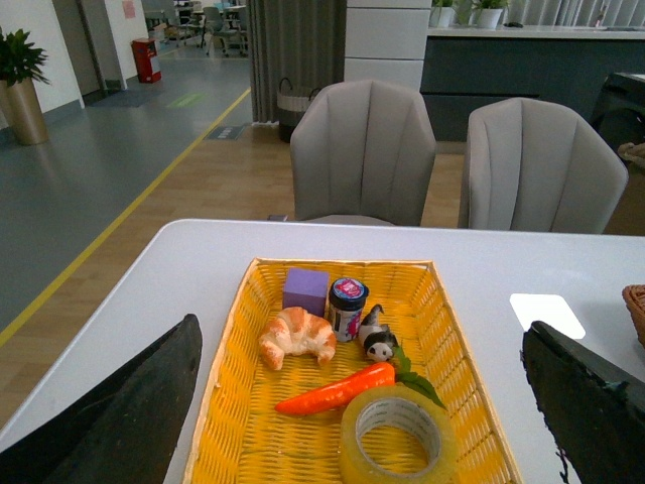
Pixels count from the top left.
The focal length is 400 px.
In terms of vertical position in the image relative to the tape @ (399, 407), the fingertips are further up.
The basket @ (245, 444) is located 360 millimeters from the end effector's fingertips.
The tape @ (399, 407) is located 344 millimeters from the end effector's fingertips.
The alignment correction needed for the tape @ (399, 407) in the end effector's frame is 70 millimeters right and 276 millimeters down.
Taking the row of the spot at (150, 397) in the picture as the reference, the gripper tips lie above it.
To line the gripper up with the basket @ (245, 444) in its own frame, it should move 86 millimeters left and 304 millimeters down.
